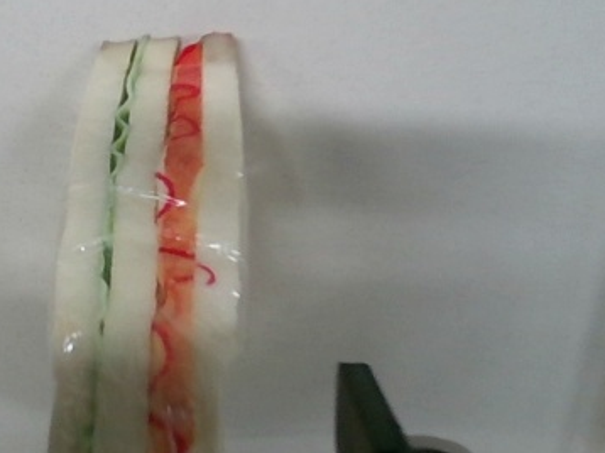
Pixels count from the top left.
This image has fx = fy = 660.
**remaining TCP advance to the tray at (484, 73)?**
about 74 mm

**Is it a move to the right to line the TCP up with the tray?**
yes

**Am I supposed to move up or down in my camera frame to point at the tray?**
up

